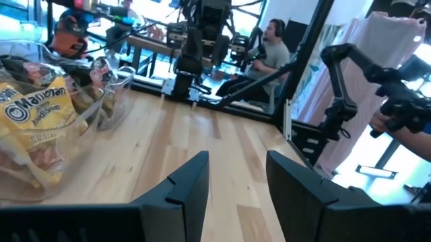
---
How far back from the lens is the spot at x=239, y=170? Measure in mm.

464 mm

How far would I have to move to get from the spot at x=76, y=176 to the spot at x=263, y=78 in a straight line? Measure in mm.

608 mm

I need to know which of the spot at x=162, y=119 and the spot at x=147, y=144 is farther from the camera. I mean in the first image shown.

the spot at x=162, y=119

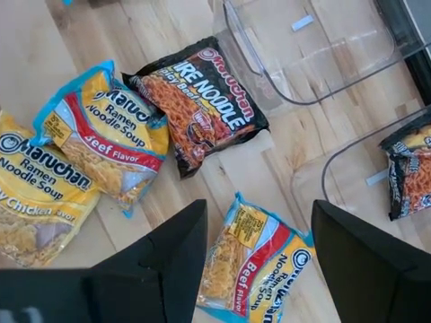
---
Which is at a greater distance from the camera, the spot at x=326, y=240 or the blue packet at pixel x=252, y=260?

the blue packet at pixel x=252, y=260

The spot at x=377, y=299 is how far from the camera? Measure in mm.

63 mm

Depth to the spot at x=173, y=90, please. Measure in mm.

313 mm

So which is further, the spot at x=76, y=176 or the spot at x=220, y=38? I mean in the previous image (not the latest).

the spot at x=220, y=38

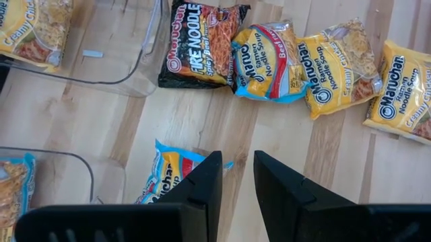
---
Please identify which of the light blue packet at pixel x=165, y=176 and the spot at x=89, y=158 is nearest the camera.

the light blue packet at pixel x=165, y=176

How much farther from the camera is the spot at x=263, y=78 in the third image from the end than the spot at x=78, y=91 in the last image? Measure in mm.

396 mm

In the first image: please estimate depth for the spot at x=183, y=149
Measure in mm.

473 mm

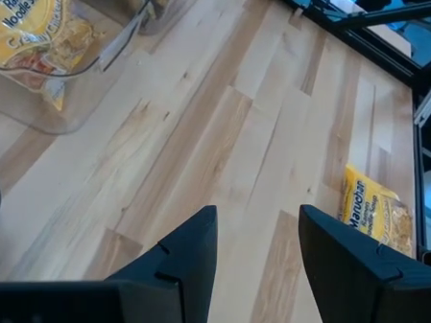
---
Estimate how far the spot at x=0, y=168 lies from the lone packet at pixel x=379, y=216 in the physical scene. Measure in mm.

444 mm

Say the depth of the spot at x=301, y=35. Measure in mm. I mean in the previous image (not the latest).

363 mm

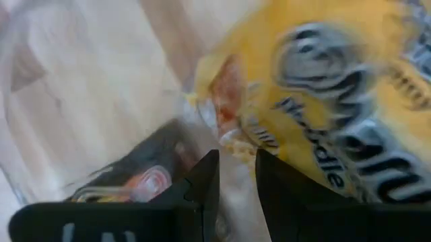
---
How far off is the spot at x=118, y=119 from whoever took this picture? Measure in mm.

164 mm

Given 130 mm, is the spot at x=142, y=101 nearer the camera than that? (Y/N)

N

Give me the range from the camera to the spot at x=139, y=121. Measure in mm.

162 mm

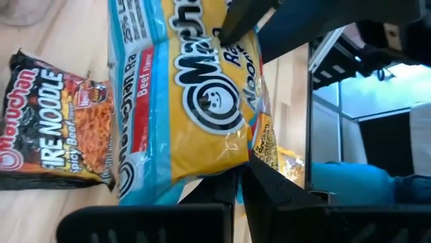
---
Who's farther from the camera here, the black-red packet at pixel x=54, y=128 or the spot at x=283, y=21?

the black-red packet at pixel x=54, y=128

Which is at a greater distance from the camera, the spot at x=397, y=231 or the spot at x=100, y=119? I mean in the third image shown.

the spot at x=100, y=119

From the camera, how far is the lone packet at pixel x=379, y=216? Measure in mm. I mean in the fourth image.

408 mm

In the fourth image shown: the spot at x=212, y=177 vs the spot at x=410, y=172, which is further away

the spot at x=410, y=172

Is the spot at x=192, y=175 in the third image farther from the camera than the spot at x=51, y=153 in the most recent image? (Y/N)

N

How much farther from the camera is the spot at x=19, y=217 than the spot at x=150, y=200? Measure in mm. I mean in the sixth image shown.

143 mm

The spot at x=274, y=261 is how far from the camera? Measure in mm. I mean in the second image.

296 mm

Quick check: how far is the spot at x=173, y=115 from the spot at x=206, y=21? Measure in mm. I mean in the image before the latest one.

69 mm

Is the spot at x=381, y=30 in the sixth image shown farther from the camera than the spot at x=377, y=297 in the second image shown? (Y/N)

Y

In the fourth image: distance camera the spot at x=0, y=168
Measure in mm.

300 mm

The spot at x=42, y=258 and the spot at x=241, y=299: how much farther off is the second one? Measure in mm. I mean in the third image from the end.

45 mm

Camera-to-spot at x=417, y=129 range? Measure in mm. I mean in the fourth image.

608 mm

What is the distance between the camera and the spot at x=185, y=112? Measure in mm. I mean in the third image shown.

346 mm

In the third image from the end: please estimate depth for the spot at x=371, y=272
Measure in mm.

60 mm

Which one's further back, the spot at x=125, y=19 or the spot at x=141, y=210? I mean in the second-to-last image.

the spot at x=125, y=19

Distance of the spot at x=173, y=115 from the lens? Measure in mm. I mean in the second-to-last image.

158 mm

